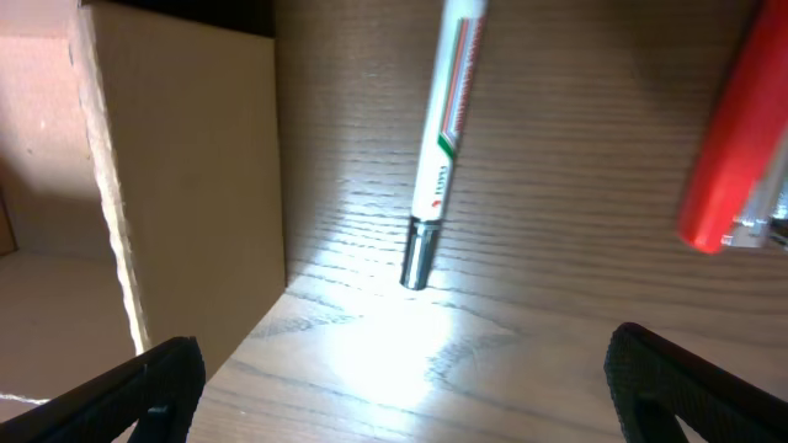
Query: Robot, how far up or down in your own frame do you need to shift to line up with the box located at (143, 257), in cm?
Result: 0.9 cm up.
Query: I need to point straight at the marker located at (463, 25). How much left/right, how much up/down, in cm?
Result: Just 2.9 cm right and 7.6 cm up.
Query: To get my fingers lined up with the box located at (143, 257), which way and how far do I move sideways, in cm?
Result: Should be 7.7 cm left.
Query: Distance from the jaw tips to the marker located at (463, 25) along the approach axis, in cm?
Result: Approx. 10.5 cm.
Query: Distance the end effector must still advance to draw level with the box located at (143, 257), in cm?
Result: 3.5 cm forward.
